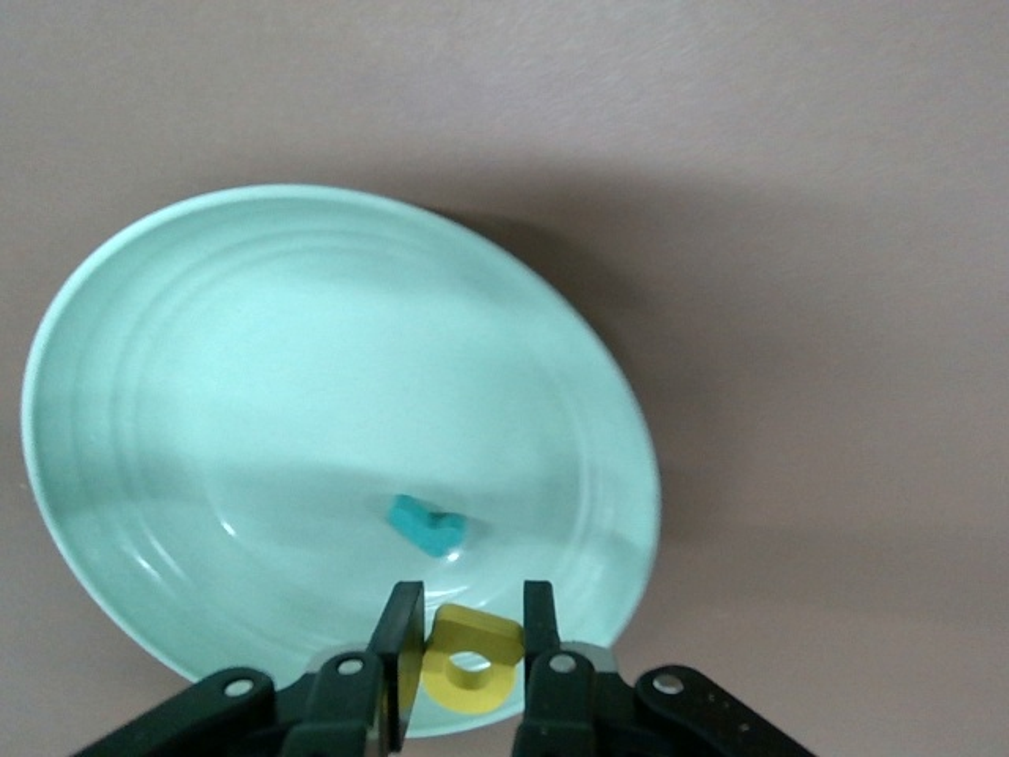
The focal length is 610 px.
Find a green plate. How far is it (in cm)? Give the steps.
Location: (128, 316)
Edges: (26, 464), (631, 392)
Span in the image = sqrt((631 - 26)^2 + (464 - 392)^2) = 609 px
Actual span: about 18.7 cm
Distance from the camera = focal length * actual span / span in the image = 610 * 18.7 / 609 = 18.7 cm
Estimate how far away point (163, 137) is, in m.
0.176
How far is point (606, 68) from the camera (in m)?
0.161
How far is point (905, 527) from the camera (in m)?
0.206
